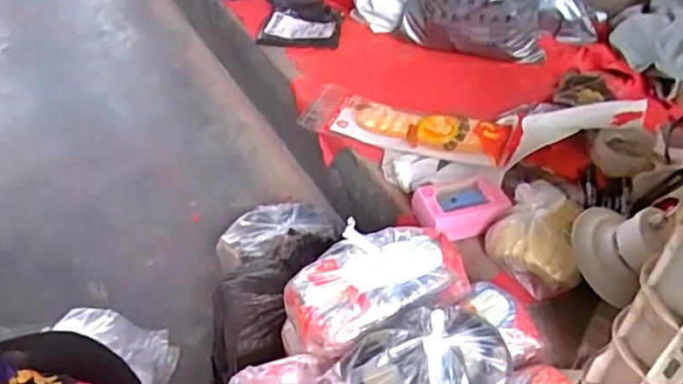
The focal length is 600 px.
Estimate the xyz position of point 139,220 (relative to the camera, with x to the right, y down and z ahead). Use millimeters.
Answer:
(-360, 51, 1056)

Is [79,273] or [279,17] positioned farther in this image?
[279,17]

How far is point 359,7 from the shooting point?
3.689 ft

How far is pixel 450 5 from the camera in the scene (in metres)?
0.991

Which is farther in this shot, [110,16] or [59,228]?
[110,16]

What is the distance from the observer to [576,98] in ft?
3.120

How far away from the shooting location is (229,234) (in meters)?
0.903

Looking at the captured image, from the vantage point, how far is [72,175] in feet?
3.787

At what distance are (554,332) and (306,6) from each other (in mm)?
789

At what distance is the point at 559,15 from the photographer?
3.565 feet

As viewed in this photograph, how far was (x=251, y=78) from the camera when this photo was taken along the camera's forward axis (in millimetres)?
1173

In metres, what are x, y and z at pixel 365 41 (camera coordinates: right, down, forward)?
(0.044, -0.279, 1.111)

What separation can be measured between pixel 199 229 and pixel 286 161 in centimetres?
23.6

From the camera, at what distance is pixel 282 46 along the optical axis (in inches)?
43.91

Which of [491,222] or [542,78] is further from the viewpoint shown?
[542,78]

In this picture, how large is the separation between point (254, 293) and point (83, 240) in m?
0.416

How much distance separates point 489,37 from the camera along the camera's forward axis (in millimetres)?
1008

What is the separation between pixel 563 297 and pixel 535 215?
10.4 centimetres

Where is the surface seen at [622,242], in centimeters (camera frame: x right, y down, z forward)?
(32.2, 5.8, 69.3)

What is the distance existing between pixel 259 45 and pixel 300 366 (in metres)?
0.680

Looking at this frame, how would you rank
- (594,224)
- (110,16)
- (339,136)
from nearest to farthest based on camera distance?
(594,224) < (339,136) < (110,16)

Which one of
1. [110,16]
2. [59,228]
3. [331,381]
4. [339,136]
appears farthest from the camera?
[110,16]

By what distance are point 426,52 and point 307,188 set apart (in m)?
0.330
